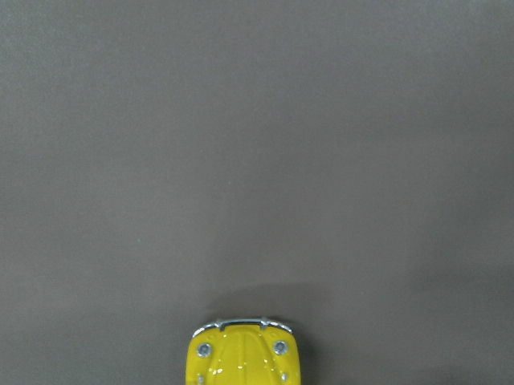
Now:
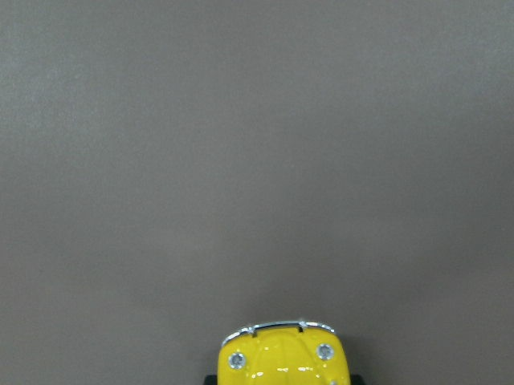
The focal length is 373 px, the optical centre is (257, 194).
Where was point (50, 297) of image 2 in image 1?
out of view
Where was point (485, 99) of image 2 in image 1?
[355, 158]
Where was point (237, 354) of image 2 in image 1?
moved
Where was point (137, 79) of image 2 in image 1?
out of view
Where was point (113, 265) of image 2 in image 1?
out of view
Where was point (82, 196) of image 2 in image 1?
out of view
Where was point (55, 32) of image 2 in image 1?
out of view
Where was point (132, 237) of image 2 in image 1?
out of view
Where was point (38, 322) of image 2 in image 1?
out of view
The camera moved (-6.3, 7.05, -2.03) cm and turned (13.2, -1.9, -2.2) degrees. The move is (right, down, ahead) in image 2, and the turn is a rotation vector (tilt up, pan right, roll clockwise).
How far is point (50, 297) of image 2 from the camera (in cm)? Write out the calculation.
In image 1: out of view, so can't triangulate
Depth ≈ 17.0 cm
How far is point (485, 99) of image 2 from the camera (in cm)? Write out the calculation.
In image 1: (355, 158)
Lens distortion: small
Without the rotation = (355, 158) rotated by (-13.2, 1.9, 2.2) degrees = (369, 249)
Disparity in y = 249 - 99 = 150 px
Pixels from centre = 249 - 194 = 55 px
Depth = (focal length × move down - pixels from centre × move ahead) / disparity = (373 × 7.05 - 55 × (-2.03)) / 150 = (2629.65 - (-111.65)) / 150 = 2741.3 / 150 = 18.3 cm
